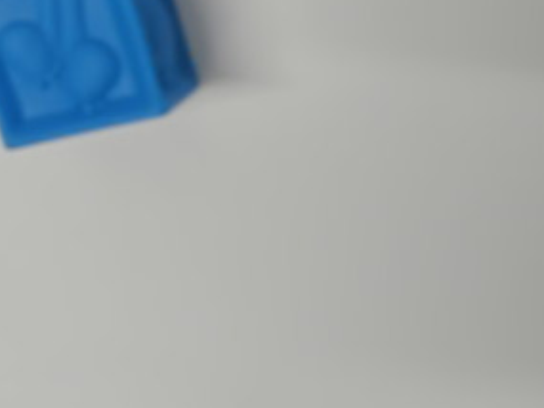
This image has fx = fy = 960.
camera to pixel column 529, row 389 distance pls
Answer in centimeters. 37.7
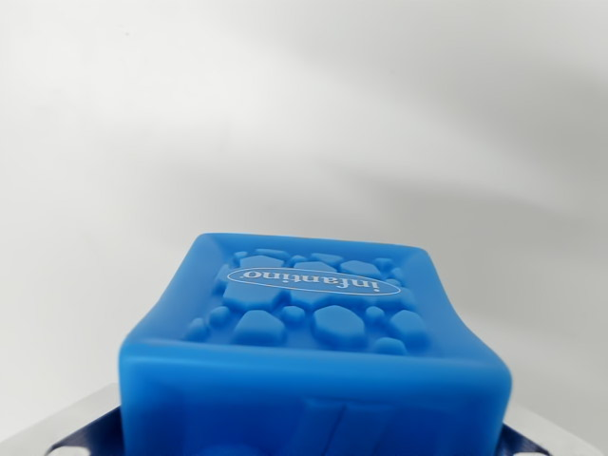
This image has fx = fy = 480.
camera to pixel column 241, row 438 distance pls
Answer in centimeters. 7.4
